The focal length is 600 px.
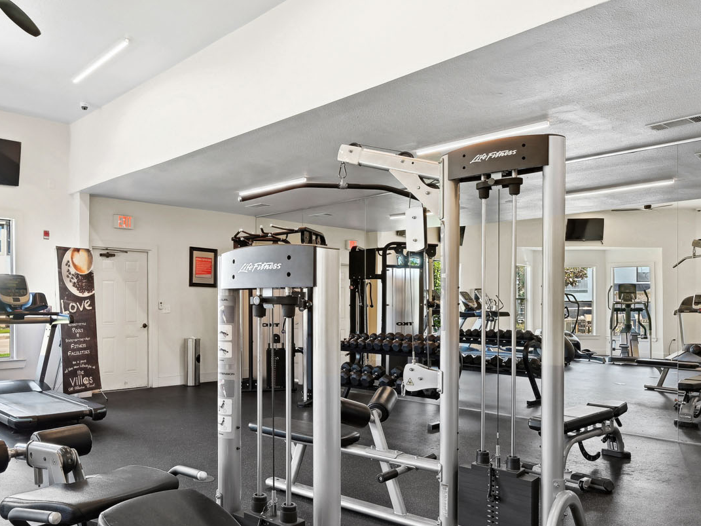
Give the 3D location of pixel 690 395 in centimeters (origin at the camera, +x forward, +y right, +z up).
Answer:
(558, 285, -116)

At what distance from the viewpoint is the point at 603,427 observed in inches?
176

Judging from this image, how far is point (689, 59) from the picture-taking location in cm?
376

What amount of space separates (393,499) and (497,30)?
8.37 feet

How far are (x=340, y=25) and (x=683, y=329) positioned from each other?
3.74m

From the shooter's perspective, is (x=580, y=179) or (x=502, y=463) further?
(x=580, y=179)

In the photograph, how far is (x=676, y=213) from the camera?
5.48 m

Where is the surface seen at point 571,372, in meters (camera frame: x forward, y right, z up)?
(5.44, 1.85, -0.95)

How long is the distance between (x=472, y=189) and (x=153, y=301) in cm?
453

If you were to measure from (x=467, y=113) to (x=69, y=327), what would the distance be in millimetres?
5116

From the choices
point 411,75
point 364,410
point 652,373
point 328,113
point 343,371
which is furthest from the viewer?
point 343,371

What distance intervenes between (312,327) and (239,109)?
341 cm

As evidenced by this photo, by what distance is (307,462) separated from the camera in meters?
4.31

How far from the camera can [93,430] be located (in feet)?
17.7

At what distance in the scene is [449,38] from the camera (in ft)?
11.7

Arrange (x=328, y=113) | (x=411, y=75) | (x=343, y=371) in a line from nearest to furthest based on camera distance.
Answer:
1. (x=411, y=75)
2. (x=328, y=113)
3. (x=343, y=371)

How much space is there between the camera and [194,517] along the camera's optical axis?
1.41m

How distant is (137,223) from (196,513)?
717cm

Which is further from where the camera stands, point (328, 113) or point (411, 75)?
point (328, 113)

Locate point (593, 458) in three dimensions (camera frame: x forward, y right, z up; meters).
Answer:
(4.58, 1.72, -1.42)

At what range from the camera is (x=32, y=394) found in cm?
604

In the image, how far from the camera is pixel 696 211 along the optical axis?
213 inches

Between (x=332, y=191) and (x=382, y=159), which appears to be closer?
(x=382, y=159)
